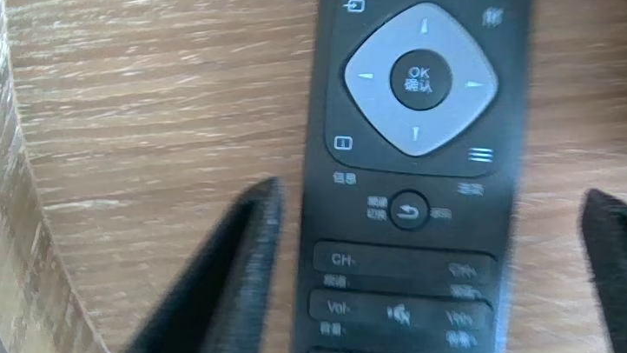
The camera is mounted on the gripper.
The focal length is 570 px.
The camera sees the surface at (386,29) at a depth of 5.3 in.
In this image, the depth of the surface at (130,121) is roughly 6.7 in.
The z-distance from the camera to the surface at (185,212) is 6.6 in.
